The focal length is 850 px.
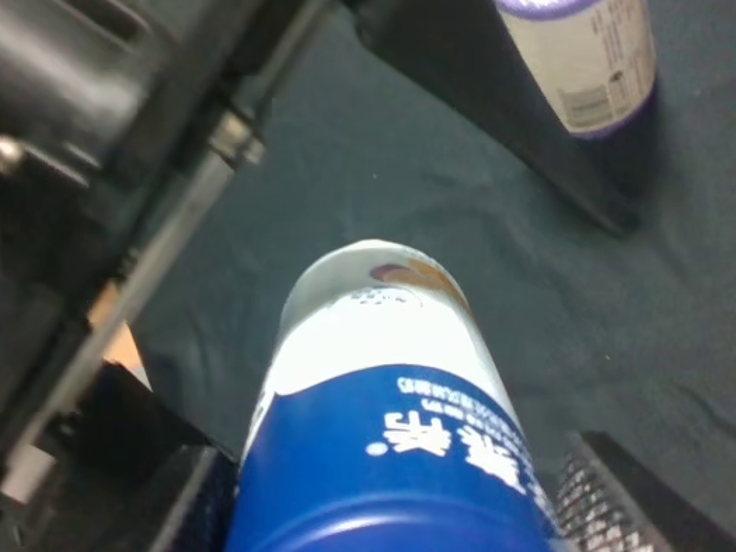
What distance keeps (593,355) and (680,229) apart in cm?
6.9

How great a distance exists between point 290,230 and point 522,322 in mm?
130

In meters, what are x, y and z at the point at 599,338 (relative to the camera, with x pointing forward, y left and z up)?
(0.393, -0.106, -0.028)

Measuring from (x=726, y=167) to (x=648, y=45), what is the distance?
0.211ft

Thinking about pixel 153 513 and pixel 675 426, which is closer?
pixel 153 513

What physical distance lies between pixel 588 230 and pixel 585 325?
44 millimetres

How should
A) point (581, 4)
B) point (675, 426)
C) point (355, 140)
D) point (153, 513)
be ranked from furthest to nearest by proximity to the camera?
point (355, 140) → point (675, 426) → point (581, 4) → point (153, 513)

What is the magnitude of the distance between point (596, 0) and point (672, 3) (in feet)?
0.364

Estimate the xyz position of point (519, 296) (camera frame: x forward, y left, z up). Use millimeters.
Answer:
(396, -70, -9)

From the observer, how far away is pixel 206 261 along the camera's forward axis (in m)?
0.460

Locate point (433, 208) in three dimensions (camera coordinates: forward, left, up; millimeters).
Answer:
(417, -32, 33)

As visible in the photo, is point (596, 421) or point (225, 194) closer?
point (596, 421)

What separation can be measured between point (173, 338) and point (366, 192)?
0.130 m

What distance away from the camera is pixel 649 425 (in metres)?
0.383

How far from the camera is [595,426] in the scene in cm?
38.6

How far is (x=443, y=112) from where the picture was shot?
0.426m

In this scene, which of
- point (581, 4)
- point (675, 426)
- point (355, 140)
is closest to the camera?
point (581, 4)

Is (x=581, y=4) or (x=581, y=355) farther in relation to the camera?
(x=581, y=355)

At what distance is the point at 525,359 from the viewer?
0.402 metres

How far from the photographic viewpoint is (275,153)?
1.505 ft

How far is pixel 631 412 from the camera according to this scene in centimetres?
38.7

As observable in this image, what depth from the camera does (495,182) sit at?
407mm

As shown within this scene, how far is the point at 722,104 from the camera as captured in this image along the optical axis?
0.378 m
